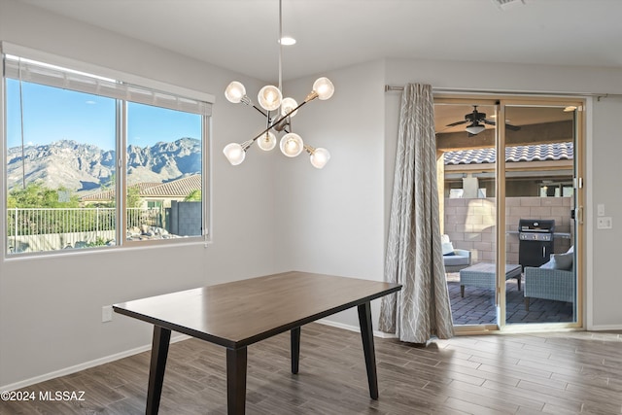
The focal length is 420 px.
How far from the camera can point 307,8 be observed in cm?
285

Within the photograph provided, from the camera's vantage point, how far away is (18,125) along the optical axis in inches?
112

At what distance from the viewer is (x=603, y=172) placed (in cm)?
409

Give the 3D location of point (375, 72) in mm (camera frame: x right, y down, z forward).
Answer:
(602, -1259, 3930)

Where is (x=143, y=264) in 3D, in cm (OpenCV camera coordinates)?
(-139, 47, 348)

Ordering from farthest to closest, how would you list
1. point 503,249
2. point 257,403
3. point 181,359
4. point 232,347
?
point 503,249, point 181,359, point 257,403, point 232,347

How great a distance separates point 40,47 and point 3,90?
1.29ft

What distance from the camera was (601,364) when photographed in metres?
3.19

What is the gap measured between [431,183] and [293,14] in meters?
1.83

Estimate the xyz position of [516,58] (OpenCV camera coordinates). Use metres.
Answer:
(1.87, -1.35, 3.84)

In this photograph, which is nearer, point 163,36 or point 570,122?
point 163,36

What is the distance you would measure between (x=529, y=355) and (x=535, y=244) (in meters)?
1.17

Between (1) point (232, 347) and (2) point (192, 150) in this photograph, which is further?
(2) point (192, 150)

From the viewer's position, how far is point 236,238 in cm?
433

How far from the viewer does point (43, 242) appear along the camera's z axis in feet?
9.79

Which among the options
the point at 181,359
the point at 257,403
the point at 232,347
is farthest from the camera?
the point at 181,359

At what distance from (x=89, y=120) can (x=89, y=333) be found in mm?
1615

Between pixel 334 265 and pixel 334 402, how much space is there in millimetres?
1776

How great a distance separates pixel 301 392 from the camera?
9.04 ft

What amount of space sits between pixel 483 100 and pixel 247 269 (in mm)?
2895

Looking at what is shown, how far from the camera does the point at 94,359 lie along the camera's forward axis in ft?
10.4

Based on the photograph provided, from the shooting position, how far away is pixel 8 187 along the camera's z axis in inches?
110

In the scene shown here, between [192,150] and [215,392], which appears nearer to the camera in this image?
[215,392]
